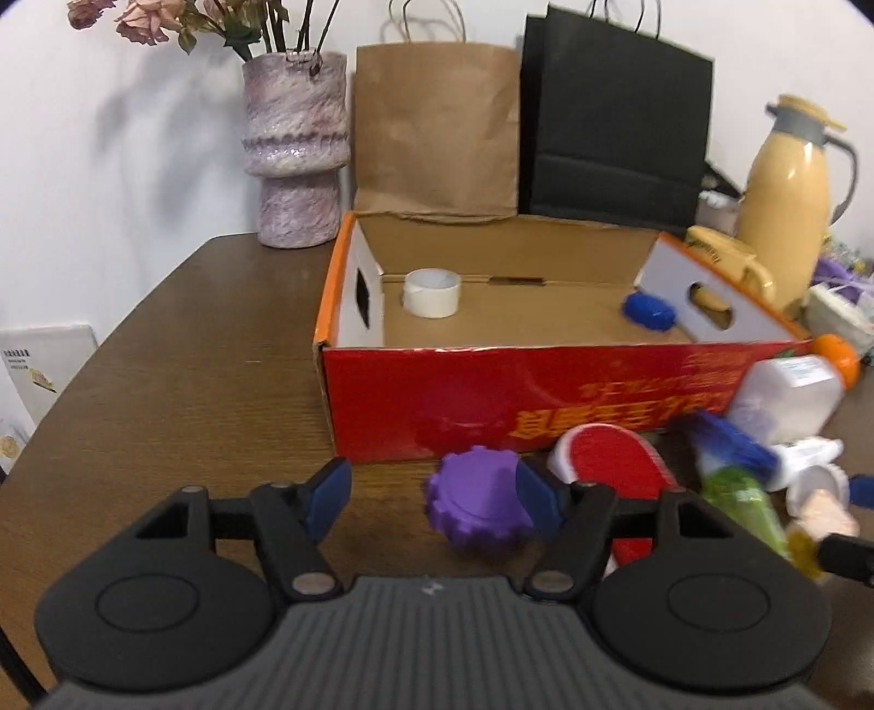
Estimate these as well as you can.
(1) Give an estimate of the distance between the red cardboard box @ (538, 353) and the blue cap @ (644, 309).
Solution: 23.1 centimeters
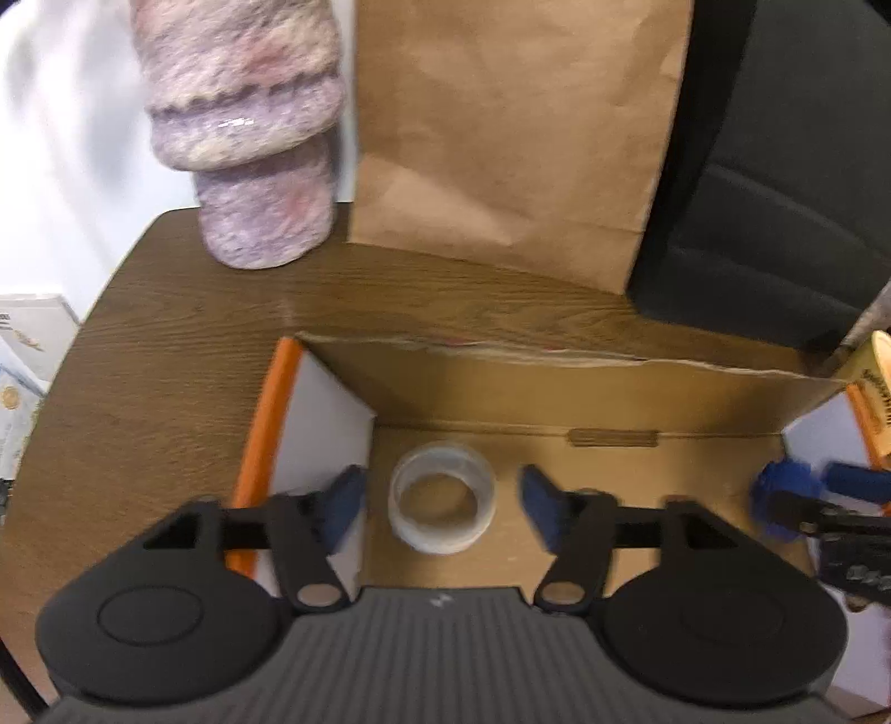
(2) Give an estimate of the distance between the brown paper bag @ (515, 126) and the tape roll @ (437, 458).
Solution: 20.4 centimeters
